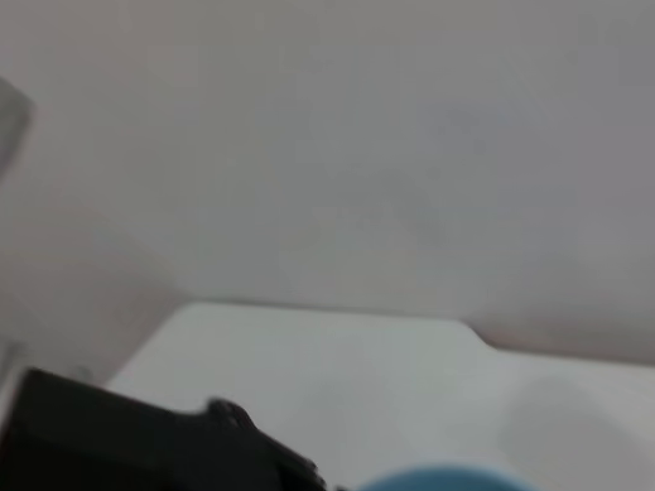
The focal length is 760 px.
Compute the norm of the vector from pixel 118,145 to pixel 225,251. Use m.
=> ~0.125 meters
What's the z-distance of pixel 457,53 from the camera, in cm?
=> ~41.6 centimeters
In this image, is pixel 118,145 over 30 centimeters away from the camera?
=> yes
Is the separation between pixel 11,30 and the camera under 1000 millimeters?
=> yes
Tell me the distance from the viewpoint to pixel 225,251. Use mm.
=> ~673 millimeters
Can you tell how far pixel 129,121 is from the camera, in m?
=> ~0.605 meters
